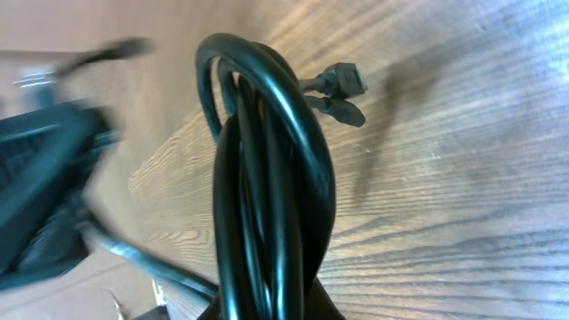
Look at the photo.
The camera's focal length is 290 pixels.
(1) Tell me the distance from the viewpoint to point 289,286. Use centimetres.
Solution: 6.2 centimetres
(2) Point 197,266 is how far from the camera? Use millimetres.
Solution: 518 millimetres
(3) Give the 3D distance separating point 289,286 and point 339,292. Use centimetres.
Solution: 21.4 centimetres
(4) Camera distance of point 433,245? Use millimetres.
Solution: 176 millimetres
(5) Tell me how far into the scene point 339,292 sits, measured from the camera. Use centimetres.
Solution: 25.1 centimetres
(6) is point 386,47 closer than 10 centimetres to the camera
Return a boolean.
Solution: false
